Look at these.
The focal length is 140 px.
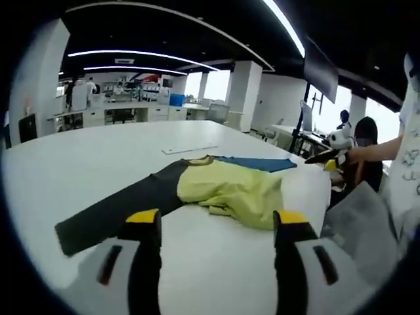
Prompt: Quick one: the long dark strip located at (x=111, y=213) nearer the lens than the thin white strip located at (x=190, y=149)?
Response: Yes.

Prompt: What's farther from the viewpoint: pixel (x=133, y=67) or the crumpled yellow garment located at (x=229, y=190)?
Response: Pixel (x=133, y=67) is further.

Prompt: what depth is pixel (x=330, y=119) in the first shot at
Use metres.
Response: Depth: 2.861 meters.

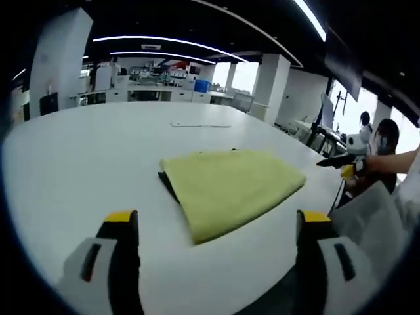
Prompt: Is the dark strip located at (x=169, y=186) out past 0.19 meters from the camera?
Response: Yes.

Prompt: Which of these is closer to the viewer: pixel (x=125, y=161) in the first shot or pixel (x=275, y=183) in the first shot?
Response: The nearer one is pixel (x=275, y=183) in the first shot.

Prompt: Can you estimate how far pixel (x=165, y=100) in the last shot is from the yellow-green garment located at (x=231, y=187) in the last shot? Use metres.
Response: Looks like 2.717 meters.

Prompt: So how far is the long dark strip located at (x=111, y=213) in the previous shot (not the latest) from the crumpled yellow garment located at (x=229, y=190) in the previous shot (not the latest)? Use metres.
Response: Looks like 0.279 meters.

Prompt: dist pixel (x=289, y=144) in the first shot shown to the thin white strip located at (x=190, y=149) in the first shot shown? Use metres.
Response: About 2.201 meters apart.

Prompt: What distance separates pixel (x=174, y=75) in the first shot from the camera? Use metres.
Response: 5.952 meters from the camera.

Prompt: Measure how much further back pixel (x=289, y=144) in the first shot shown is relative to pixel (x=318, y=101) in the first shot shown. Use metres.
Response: Pixel (x=289, y=144) in the first shot shown is 0.765 meters farther back.

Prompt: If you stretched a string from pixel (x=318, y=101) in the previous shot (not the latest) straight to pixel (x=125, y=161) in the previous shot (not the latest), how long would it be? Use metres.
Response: My estimate is 2.254 meters.

